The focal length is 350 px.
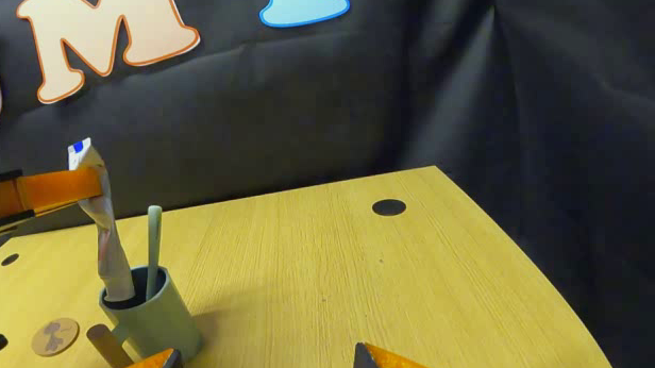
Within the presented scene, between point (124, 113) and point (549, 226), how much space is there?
3.112 ft

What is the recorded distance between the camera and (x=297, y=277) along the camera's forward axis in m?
0.401

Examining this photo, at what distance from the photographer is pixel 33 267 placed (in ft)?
1.514

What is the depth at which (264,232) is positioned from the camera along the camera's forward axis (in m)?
0.517

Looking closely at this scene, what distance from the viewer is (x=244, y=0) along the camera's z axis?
524 millimetres

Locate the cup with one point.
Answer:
(153, 318)

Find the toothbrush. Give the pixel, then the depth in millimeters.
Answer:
[153,249], 284 millimeters

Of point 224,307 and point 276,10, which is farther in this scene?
point 276,10

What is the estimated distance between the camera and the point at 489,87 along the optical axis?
0.664 meters

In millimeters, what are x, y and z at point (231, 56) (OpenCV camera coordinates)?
(-162, -262, 556)

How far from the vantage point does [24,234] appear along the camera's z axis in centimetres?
60.0

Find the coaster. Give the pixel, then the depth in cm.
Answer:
(54, 336), 29.2 cm

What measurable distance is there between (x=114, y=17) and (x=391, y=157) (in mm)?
636

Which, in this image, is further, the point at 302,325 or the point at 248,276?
the point at 248,276

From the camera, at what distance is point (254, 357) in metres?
0.283

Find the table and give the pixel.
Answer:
(350,297)

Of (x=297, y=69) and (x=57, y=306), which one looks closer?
(x=57, y=306)

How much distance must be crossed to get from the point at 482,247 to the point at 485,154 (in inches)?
15.48

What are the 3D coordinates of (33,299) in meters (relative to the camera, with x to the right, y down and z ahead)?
(-0.471, 0.208, 0.369)

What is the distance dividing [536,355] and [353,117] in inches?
21.44

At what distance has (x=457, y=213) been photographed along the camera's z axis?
0.497 meters

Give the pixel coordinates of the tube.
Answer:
[103, 217]
